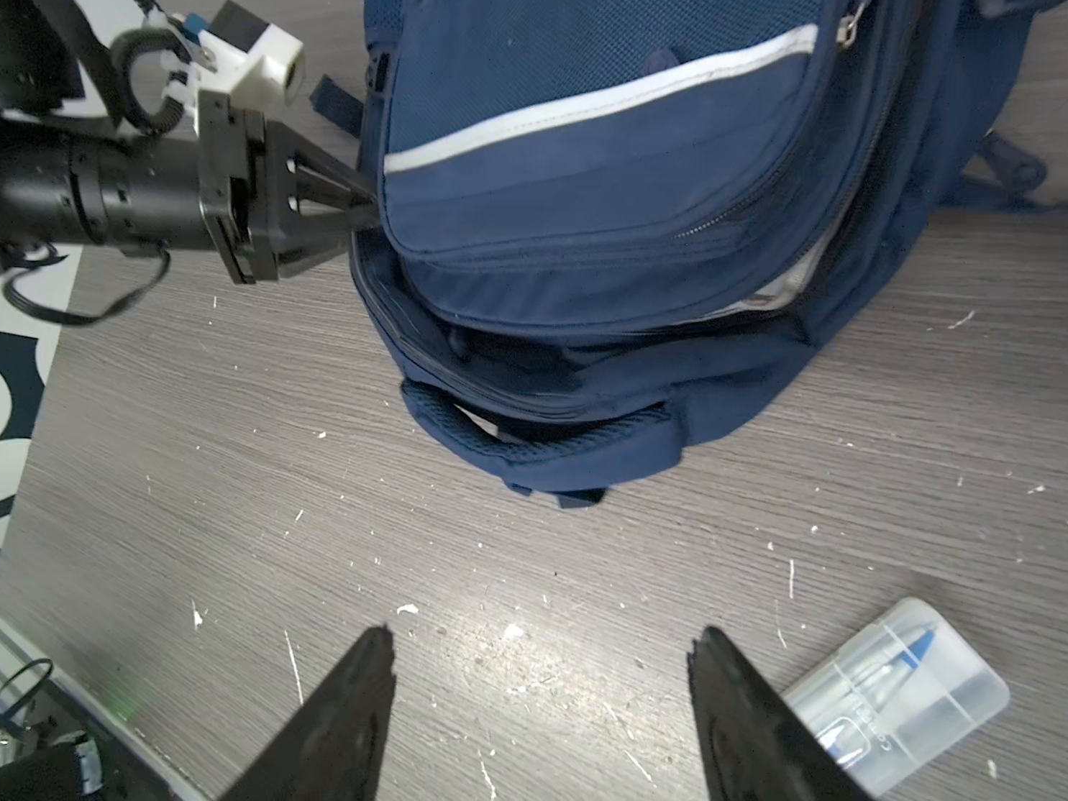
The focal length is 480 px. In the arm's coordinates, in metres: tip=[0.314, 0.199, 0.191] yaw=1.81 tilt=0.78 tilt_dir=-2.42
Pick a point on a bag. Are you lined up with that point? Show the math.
Bag: at (669, 134)
Where the gripper would land if it went straight down: (689, 540)
Gap right in the image ≈ 0.021 m (as if seen from straight overhead; perspective puts the point's pixel left of the landing spot)
Gap up in the image ≈ 0.136 m
Image right, in the arm's axes = (cos(yaw), sin(yaw)) = (cos(1.81), sin(1.81)) = (-0.237, 0.972)
Image up, in the arm's axes = (-sin(yaw), cos(yaw)) = (-0.972, -0.237)
Move = gap right × image right + gap up × image up = 0.021 × (-0.237, 0.972) + 0.136 × (-0.972, -0.237) = (-0.137, -0.012) m
Goal = tip + move = (0.314, 0.199) + (-0.137, -0.012) = (0.177, 0.187) m
Length of the move = √((-0.137)² + (-0.012)²) = 0.138 m
Lined up (within 0.02 m)? 0.138 ≥ 0.02, so no
